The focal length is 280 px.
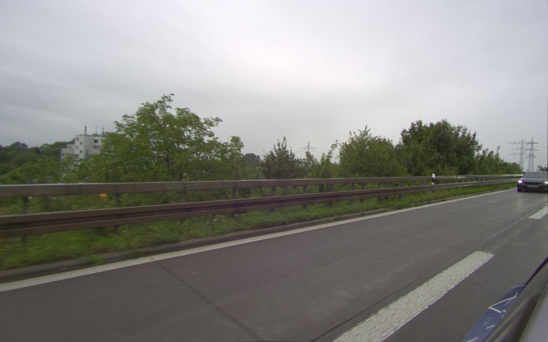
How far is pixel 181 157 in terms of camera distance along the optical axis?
32.0 ft

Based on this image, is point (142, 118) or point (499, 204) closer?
point (142, 118)

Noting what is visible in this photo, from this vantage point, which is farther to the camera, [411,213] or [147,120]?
[147,120]

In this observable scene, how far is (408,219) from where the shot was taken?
8.47 meters

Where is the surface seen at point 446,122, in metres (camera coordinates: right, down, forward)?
(20.16, -5.04, 32.50)

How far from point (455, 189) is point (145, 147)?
1685 centimetres

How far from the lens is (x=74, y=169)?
10.1m

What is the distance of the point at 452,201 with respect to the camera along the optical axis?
13.2 metres

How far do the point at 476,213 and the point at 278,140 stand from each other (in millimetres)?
14064

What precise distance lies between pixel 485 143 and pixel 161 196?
3967cm

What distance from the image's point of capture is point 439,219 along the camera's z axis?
849cm

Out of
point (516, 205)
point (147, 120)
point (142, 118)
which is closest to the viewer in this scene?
point (142, 118)

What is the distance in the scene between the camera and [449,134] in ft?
91.6

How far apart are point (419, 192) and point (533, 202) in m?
4.93

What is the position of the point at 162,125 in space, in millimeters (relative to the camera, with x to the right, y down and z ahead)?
(-4644, -1747, 12191)

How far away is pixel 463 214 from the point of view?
949 centimetres

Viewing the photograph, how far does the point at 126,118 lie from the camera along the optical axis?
10741 millimetres

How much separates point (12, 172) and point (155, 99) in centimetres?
1711

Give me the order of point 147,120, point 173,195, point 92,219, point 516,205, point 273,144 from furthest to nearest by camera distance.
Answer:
point 273,144, point 516,205, point 147,120, point 173,195, point 92,219

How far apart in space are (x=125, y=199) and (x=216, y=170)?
11.2ft

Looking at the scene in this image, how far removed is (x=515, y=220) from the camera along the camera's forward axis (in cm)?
838

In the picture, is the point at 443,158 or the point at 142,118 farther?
the point at 443,158

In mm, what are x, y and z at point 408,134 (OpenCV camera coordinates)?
(16943, -3878, 34748)
